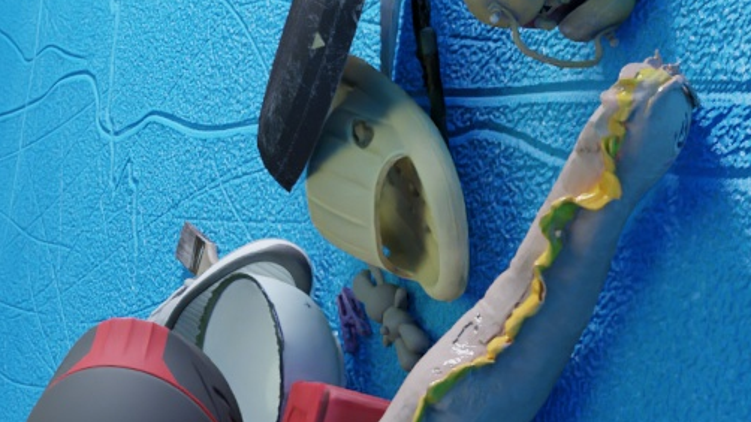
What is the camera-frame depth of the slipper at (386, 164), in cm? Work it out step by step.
Opposite edges: (350, 57), (453, 299)
Real size across the view: about 17.4 cm
Size in pixels = sqrt((453 - 350)^2 + (299 - 57)^2) = 263 px
Focal length: about 1370 px
Distance = focal length * real size / size in pixels = 1370 * 17.4 / 263 = 90.6 cm
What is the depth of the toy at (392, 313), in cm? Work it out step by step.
Opposite edges: (362, 269), (418, 360)
Real size across the view: about 7.2 cm
Size in pixels = sqrt((418 - 362)^2 + (360 - 269)^2) = 107 px
Distance = focal length * real size / size in pixels = 1370 * 7.2 / 107 = 92.2 cm
